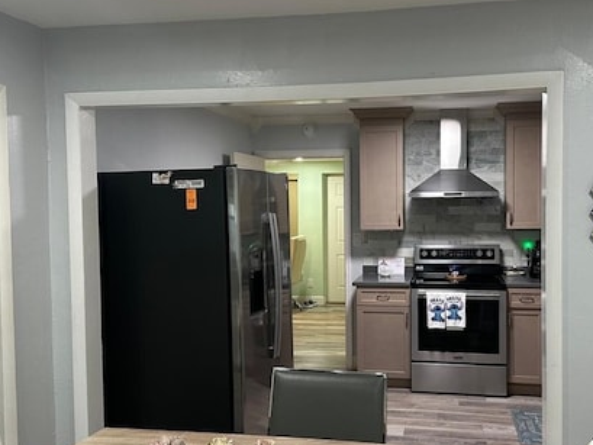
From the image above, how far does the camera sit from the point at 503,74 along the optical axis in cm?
262

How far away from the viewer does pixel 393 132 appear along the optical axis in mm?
5519

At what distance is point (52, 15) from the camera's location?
9.59 ft

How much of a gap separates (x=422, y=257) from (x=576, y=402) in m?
3.10

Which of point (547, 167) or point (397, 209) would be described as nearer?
point (547, 167)

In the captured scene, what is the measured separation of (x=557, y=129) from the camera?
2553 mm

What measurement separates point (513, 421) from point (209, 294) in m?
2.55

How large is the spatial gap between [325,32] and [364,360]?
3.22 m

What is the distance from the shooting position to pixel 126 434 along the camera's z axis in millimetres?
2250

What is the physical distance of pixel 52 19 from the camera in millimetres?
2995

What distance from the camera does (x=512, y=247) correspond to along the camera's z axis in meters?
5.54

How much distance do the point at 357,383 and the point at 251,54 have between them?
1.59m

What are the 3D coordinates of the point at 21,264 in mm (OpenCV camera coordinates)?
(-1285, 199, 2968)

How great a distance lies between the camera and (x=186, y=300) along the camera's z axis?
336cm

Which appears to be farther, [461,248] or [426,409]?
[461,248]

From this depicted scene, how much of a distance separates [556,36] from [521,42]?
0.15m

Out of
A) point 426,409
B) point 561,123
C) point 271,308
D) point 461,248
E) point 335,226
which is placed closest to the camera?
point 561,123

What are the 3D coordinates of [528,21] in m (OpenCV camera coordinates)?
(1.01, -0.87, 2.60)

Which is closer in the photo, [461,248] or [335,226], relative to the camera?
[461,248]

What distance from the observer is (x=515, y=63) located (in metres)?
2.61

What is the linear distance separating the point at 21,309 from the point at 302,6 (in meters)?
1.91

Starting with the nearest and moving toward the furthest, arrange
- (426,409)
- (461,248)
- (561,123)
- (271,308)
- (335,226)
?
(561,123) → (271,308) → (426,409) → (461,248) → (335,226)

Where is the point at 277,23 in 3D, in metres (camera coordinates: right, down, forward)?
(-0.08, -0.93, 2.89)
